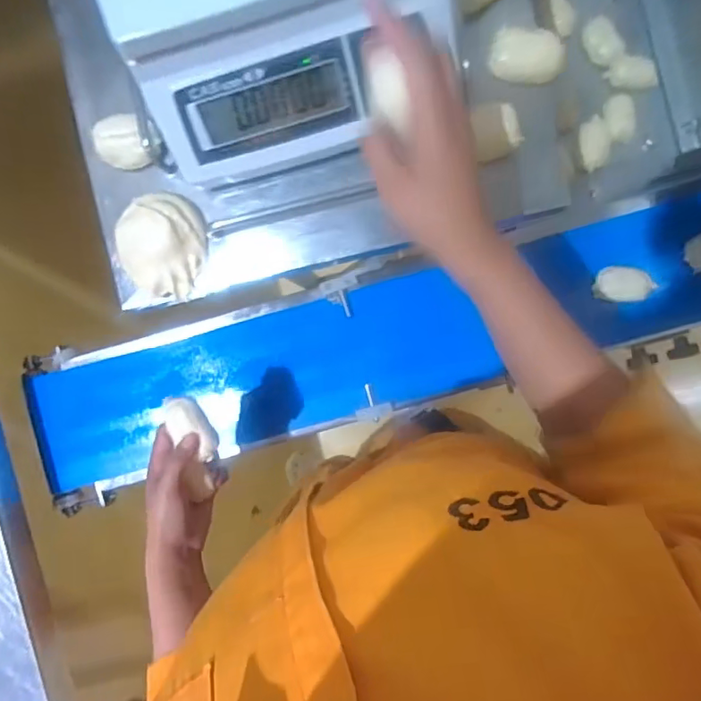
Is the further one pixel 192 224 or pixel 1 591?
pixel 1 591

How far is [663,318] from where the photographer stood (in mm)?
646

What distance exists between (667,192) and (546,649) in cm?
64.8

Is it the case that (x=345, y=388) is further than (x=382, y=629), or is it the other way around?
(x=345, y=388)

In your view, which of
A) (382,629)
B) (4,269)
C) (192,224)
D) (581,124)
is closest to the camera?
(382,629)

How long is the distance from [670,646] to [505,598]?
57mm

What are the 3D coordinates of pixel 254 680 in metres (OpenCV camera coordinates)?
(-0.042, 0.145, 0.224)

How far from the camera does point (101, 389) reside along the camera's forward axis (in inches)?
27.15

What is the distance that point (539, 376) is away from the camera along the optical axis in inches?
14.66

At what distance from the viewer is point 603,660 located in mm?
171

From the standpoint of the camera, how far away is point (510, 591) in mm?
203

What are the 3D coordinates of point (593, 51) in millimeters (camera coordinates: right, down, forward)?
(306, -374, 678)

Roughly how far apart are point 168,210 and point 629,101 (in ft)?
1.883

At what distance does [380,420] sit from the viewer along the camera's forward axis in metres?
0.658

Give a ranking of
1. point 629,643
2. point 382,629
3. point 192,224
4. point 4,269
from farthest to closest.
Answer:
point 4,269 > point 192,224 > point 382,629 > point 629,643

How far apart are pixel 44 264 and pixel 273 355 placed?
3.885 feet

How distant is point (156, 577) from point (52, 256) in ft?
4.385

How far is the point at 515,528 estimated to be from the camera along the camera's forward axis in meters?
0.226

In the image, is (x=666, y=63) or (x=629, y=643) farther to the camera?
(x=666, y=63)

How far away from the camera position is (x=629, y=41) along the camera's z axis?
0.712 meters

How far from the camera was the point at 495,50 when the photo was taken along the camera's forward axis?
0.466 metres

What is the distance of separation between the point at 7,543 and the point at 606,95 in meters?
0.909

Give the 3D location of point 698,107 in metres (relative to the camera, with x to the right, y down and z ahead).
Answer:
(0.433, -0.299, 0.662)
